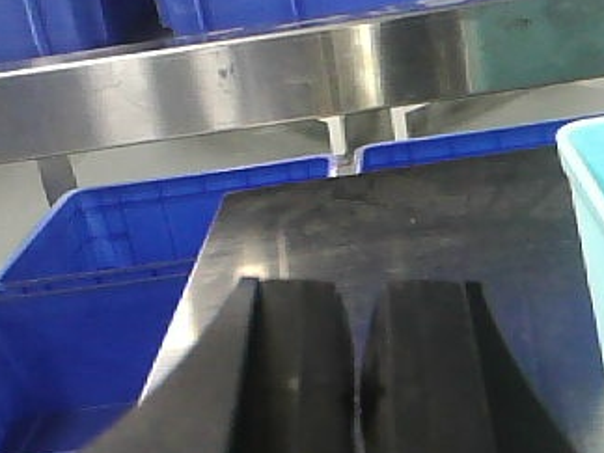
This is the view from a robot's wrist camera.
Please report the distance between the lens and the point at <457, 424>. Around 0.09 meters.
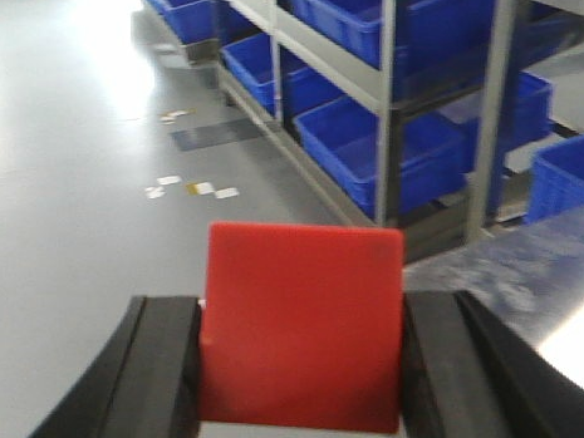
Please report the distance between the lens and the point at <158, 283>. Around 1.64 meters.
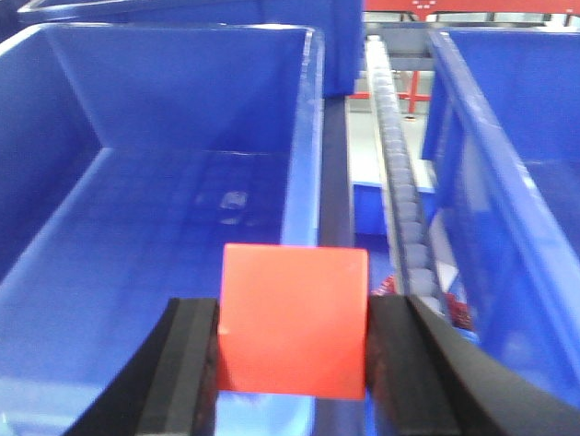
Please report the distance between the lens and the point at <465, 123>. Around 0.38 meters.
